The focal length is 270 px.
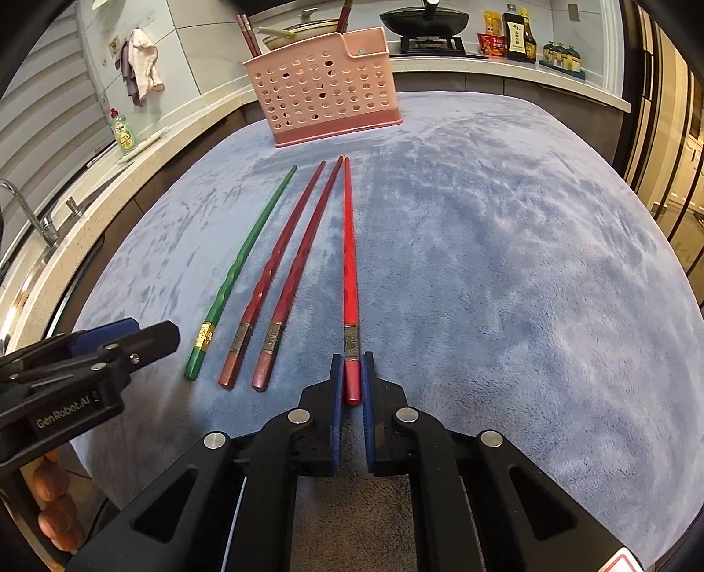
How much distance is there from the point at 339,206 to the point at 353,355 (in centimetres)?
12.9

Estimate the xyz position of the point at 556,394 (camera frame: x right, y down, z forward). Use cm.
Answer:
(9.3, 4.5, 9.4)

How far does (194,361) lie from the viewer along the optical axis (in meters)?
0.144

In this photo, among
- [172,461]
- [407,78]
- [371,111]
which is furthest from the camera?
[407,78]

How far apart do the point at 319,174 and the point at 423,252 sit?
151 mm

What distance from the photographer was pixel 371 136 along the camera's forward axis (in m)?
0.294

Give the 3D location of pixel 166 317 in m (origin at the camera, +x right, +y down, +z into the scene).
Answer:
(-0.150, 0.017, 0.181)

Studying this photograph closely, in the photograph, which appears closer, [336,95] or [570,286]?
[570,286]

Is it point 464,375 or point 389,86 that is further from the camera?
point 389,86

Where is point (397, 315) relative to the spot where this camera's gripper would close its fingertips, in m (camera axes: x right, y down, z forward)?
(0.021, -0.026, 0.011)

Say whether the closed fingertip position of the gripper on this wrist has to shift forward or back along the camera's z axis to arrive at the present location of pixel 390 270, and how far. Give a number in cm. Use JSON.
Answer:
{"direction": "forward", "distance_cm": 3.0}

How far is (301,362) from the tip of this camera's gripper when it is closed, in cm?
2.9

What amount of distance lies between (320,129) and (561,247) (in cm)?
32.3

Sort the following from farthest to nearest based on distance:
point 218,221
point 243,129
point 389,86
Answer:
point 243,129
point 389,86
point 218,221

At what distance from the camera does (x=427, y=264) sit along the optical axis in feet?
0.511

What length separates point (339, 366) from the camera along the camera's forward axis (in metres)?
0.111

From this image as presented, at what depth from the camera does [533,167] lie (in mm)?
199

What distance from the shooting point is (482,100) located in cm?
35.7

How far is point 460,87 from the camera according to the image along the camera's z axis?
22.12 inches

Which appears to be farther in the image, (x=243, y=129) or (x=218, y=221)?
(x=243, y=129)

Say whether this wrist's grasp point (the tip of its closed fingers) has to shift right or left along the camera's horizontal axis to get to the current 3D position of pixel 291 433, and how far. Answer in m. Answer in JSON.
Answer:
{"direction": "left", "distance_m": 0.018}

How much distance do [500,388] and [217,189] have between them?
360mm

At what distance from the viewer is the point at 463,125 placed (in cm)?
27.8

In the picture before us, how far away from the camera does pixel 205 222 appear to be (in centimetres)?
25.4

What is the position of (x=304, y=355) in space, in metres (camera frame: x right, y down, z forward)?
(-0.026, 0.031, 0.137)

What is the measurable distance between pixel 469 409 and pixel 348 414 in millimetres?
54

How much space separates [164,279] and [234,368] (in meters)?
0.147
